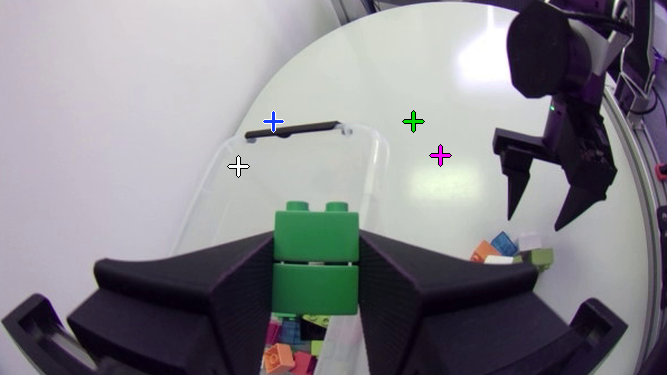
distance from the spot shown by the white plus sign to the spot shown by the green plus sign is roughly 30.4 cm
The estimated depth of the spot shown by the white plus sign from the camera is 28.4 cm.
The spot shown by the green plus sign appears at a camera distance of 42.3 cm.
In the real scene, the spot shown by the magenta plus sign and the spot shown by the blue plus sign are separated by 38.2 cm, point to point.
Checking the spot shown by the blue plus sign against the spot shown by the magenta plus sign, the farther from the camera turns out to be the spot shown by the blue plus sign.
